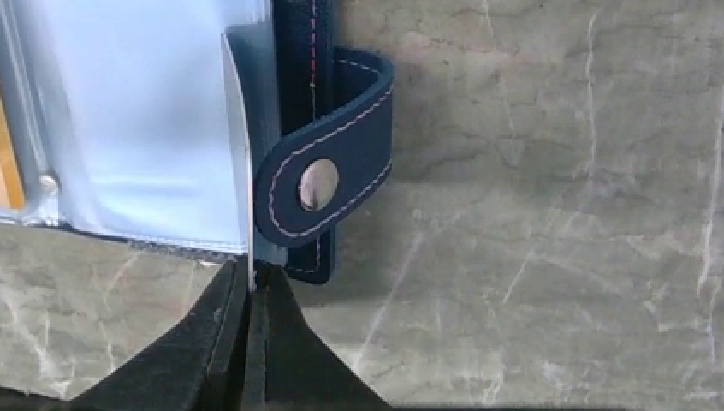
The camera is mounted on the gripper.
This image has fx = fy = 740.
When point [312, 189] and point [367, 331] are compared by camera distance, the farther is point [367, 331].
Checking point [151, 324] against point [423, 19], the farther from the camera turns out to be point [151, 324].
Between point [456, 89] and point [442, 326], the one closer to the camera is point [456, 89].
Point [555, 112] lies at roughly 15.3 centimeters from the camera.
